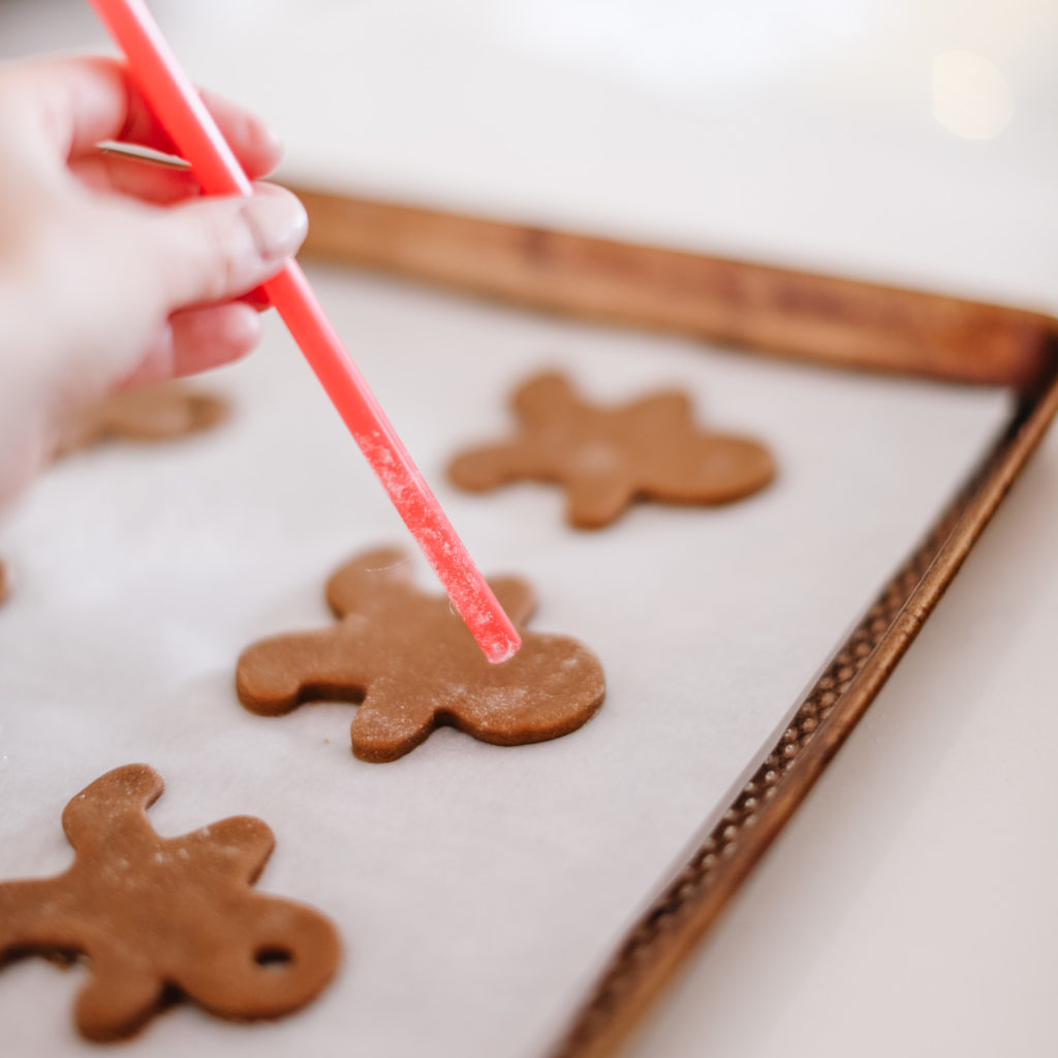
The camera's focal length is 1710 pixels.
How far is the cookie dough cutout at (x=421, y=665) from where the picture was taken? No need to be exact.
0.35 m
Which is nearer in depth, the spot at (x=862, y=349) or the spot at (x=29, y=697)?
the spot at (x=29, y=697)
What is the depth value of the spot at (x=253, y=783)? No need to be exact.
0.33 m
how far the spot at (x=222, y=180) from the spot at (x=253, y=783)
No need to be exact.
0.12 m
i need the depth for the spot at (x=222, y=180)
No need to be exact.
0.31 m
